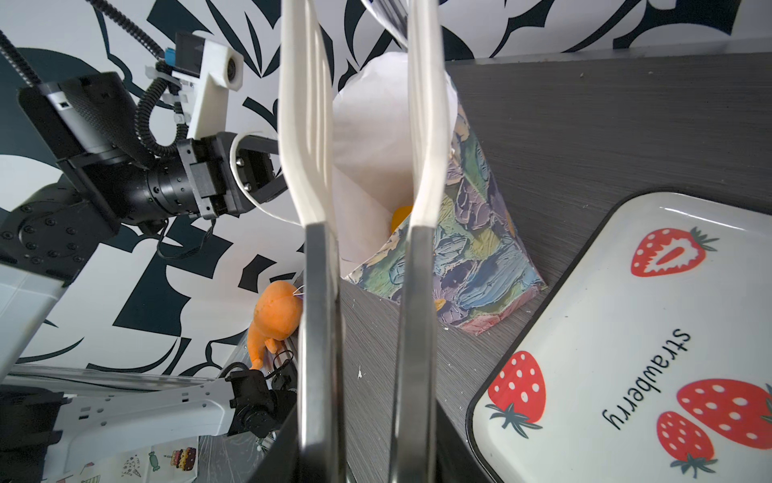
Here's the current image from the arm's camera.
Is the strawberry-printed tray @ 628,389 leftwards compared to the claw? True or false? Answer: false
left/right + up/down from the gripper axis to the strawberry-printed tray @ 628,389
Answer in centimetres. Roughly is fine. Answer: 26 centimetres to the right / 15 centimetres down
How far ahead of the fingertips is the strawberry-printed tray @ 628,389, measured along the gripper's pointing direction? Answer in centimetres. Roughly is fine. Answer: 11 centimetres
